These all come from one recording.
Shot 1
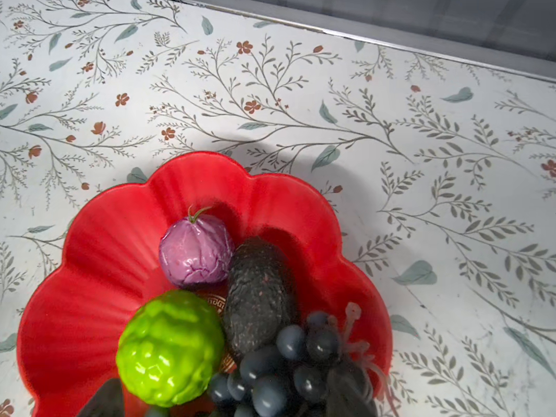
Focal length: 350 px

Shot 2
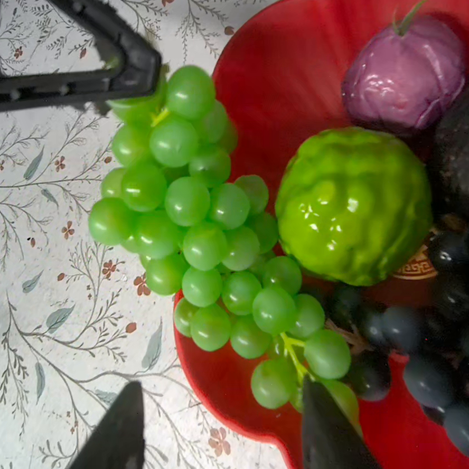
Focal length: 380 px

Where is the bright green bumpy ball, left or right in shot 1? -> Left.
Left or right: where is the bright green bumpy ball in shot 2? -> Right.
